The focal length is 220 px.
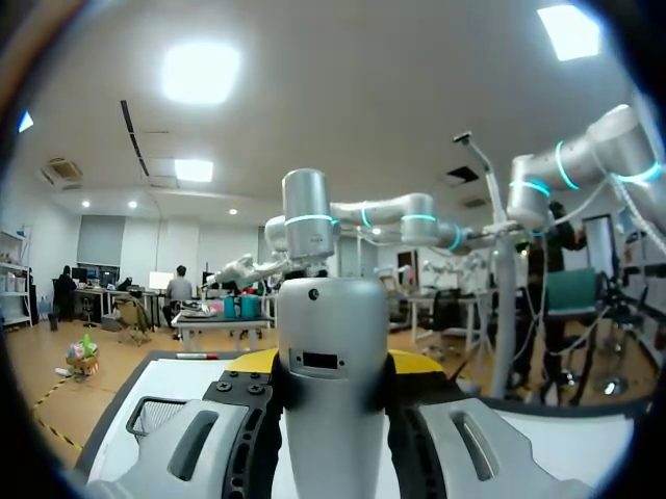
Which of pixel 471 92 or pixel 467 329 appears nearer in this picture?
pixel 471 92

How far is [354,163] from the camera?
113.96 inches

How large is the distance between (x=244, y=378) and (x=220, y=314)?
5.812 feet

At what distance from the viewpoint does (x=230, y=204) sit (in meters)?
3.825

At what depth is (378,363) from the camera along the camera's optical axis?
8.1 cm

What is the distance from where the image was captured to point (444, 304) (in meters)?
2.549

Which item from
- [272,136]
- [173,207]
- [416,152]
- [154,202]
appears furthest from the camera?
[173,207]

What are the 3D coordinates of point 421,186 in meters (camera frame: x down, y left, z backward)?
(-1.227, -1.446, -3.495)

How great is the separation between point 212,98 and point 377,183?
277.9 cm

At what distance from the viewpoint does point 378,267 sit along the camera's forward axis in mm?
5365

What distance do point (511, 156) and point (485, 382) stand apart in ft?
9.424

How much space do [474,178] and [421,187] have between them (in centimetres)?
95.6

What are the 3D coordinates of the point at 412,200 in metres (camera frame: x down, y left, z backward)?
(-0.198, -0.256, -0.714)

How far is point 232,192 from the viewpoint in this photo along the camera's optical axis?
3.523 metres

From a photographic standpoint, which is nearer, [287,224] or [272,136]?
[287,224]

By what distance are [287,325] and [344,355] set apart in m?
0.025

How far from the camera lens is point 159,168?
2.280 metres

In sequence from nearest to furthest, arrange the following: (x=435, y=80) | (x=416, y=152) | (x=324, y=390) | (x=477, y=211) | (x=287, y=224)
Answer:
(x=324, y=390) → (x=287, y=224) → (x=435, y=80) → (x=416, y=152) → (x=477, y=211)

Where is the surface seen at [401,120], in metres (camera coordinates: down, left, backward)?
(-1.443, -0.658, -1.926)

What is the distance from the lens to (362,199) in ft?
13.529

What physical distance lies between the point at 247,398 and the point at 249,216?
503.4 centimetres

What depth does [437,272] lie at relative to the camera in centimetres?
348.7
